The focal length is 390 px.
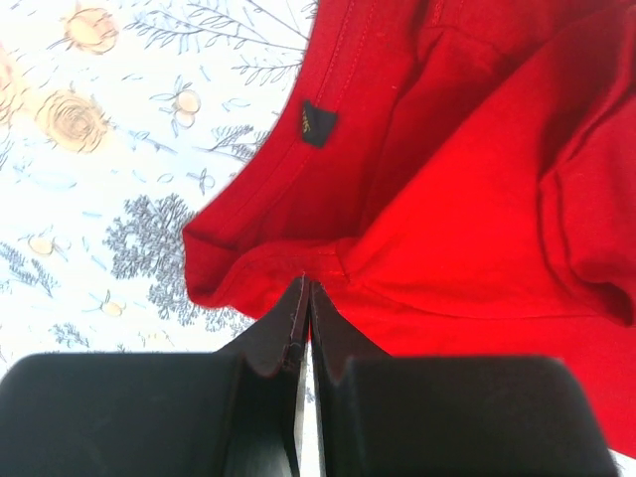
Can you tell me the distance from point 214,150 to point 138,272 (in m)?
0.08

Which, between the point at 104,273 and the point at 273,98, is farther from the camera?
the point at 104,273

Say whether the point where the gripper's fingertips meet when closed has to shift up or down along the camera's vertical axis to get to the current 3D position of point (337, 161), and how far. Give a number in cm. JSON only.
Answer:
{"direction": "up", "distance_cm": 5.5}

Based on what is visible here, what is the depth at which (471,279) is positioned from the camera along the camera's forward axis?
0.625 feet

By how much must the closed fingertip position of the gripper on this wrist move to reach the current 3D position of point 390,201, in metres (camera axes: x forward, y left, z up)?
(0.028, -0.038, 0.037)

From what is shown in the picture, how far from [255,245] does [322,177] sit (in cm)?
4.7

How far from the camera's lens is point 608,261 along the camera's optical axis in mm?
183

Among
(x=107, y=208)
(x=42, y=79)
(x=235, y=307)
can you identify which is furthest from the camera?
(x=235, y=307)

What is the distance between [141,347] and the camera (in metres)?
0.22

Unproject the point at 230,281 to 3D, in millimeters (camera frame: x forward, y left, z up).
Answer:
(191, 39, -19)

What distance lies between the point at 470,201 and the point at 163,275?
157mm

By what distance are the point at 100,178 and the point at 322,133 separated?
10.5cm

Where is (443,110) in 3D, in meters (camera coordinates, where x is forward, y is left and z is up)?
(0.167, -0.057, 0.057)

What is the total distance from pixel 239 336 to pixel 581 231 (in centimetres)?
16.9

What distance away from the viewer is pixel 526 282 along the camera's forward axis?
0.19m

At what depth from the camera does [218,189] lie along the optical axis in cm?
18.7

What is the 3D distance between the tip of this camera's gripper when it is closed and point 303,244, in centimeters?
3.9

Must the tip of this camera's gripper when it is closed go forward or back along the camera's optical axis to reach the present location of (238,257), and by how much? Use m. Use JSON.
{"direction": "forward", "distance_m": 0.044}

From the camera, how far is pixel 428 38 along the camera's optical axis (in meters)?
0.16

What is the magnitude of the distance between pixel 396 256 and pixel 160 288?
12.4cm

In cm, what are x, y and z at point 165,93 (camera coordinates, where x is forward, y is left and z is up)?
(16.7, 6.2, 6.4)

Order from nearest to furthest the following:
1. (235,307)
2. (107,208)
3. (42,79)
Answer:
(42,79)
(107,208)
(235,307)

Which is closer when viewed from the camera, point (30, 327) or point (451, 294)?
point (451, 294)

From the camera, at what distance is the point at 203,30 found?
0.16 m

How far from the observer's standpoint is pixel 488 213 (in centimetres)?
17.9

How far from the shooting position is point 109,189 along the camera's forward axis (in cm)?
18.3

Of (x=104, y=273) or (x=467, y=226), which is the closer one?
(x=467, y=226)
